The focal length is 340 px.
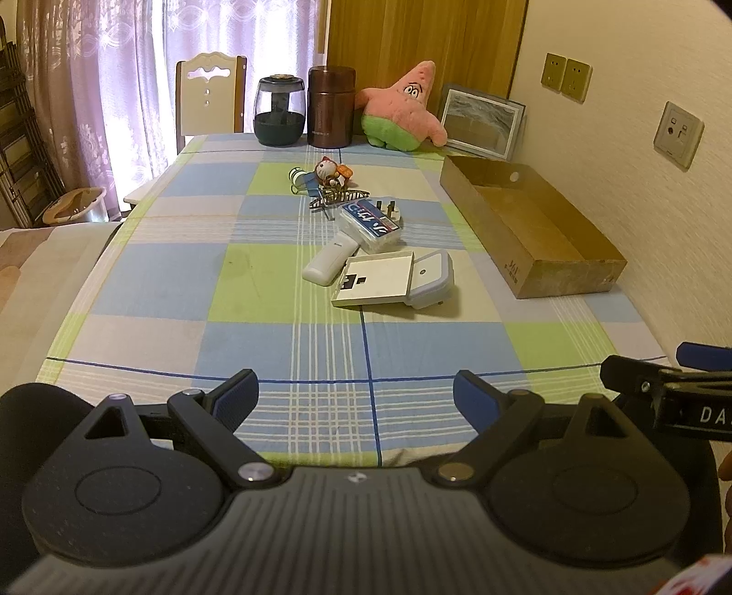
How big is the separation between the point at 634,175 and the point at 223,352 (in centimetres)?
67.5

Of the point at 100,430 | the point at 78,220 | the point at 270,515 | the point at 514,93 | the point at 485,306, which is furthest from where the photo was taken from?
the point at 78,220

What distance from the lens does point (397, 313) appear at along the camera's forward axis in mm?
394

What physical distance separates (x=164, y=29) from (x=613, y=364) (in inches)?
74.92

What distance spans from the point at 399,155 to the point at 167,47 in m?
1.376

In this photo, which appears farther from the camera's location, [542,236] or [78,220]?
[78,220]

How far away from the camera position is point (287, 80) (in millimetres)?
654

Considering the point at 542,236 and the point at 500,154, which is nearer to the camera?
the point at 542,236

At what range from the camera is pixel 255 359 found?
1.083 feet

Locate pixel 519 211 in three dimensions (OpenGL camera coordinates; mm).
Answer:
(323, 157, -613)

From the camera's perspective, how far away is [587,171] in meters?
0.542

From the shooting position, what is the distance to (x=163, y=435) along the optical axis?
8.4 centimetres

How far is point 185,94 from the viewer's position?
47.34 inches

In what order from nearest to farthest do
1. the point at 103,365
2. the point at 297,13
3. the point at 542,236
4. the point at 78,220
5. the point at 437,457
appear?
the point at 437,457, the point at 103,365, the point at 542,236, the point at 297,13, the point at 78,220

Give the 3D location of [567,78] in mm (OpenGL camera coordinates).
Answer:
(458, 461, -534)

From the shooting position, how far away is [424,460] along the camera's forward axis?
269 mm

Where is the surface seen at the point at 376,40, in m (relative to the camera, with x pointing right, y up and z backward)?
(0.047, 0.605, -0.667)

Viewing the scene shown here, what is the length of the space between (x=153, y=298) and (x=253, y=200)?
25.6cm

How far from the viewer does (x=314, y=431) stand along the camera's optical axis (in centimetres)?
28.3

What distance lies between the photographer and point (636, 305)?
43.9 cm

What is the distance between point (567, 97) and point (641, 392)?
0.716 metres

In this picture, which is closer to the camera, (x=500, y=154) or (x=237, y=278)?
(x=237, y=278)

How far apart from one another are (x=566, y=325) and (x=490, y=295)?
0.116 meters
